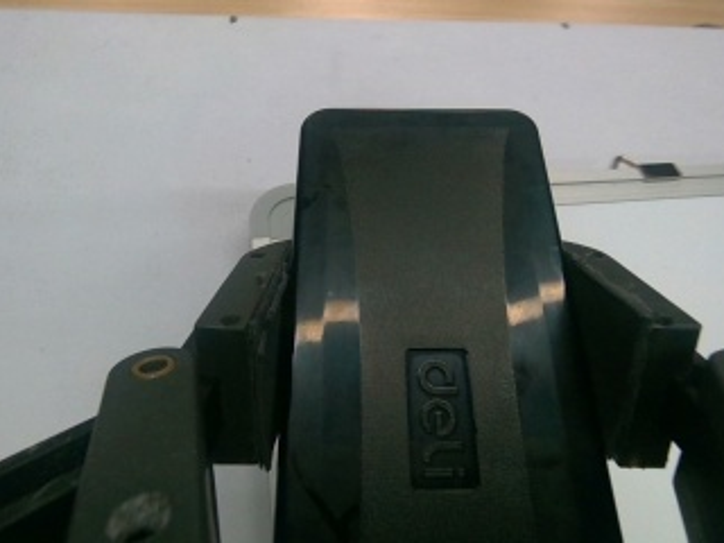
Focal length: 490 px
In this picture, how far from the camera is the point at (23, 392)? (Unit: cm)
14.7cm
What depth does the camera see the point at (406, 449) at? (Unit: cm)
7.3cm
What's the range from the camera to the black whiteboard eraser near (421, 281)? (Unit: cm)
8.6cm
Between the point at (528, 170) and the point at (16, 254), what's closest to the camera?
the point at (528, 170)
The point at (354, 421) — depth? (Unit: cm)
7.5cm
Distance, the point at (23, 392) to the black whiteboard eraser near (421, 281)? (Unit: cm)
13.2cm
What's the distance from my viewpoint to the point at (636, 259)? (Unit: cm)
19.0cm
